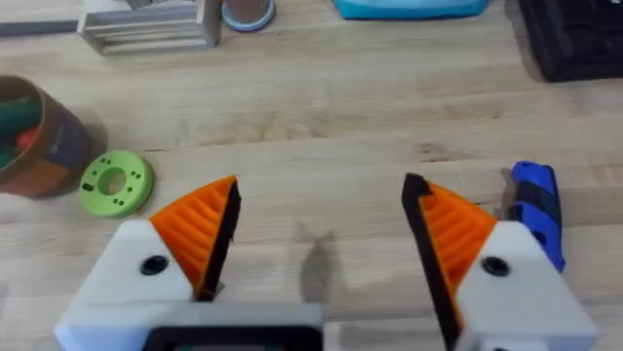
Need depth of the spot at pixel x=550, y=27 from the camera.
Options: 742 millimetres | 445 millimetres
445 millimetres
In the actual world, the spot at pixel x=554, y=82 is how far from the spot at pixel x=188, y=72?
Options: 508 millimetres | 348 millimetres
508 millimetres
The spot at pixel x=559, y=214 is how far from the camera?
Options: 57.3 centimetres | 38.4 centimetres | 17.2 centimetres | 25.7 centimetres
38.4 centimetres
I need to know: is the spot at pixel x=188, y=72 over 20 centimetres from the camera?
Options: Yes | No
Yes
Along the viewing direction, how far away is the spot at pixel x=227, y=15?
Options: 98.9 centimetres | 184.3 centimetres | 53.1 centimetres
53.1 centimetres
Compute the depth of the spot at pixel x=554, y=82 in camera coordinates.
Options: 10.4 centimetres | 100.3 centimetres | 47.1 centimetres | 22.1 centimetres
47.1 centimetres
